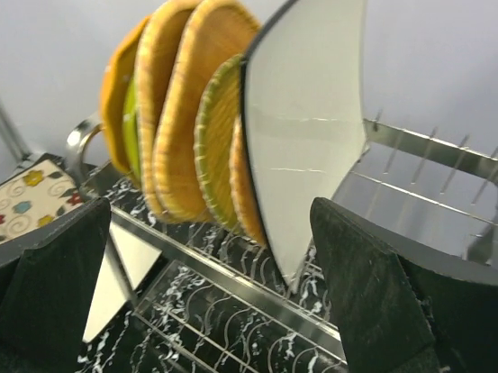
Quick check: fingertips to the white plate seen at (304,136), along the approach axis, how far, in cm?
11.2
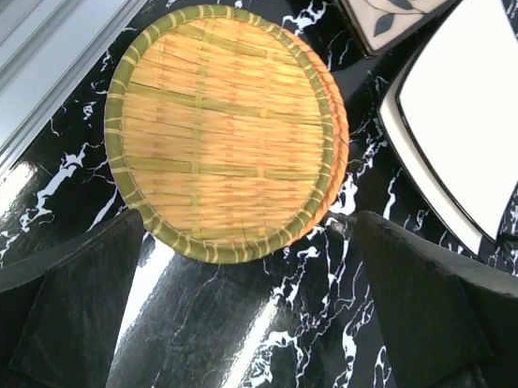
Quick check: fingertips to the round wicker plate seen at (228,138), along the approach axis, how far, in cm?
11.0
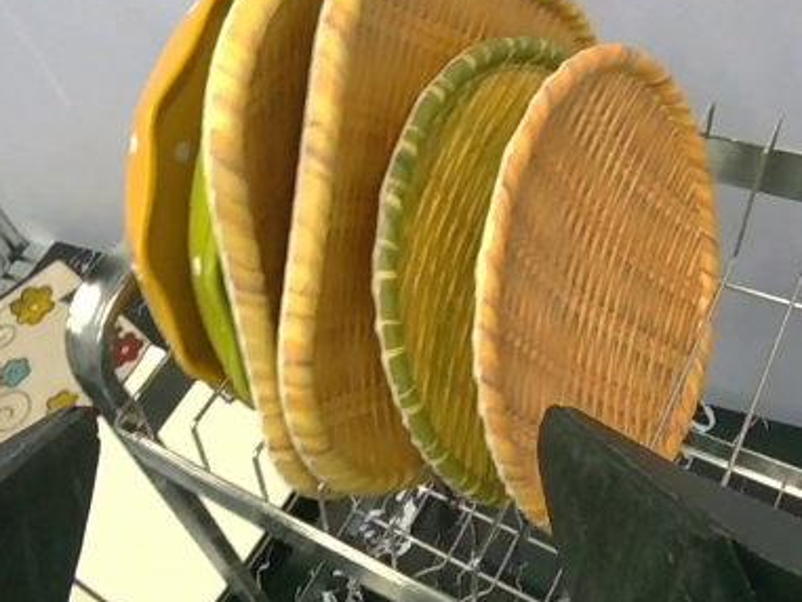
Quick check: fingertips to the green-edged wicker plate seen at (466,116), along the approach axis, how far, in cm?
15.9
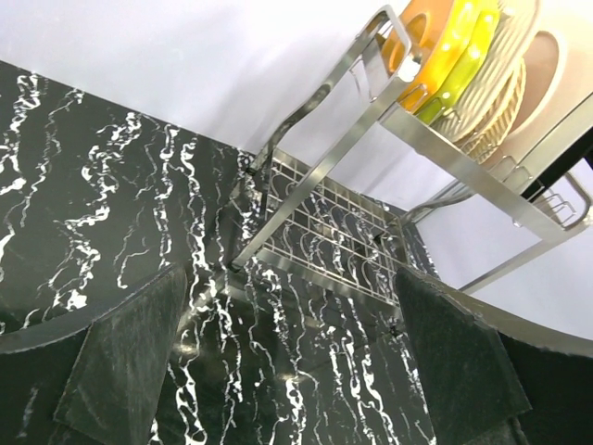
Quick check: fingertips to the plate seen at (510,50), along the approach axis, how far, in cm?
31.8
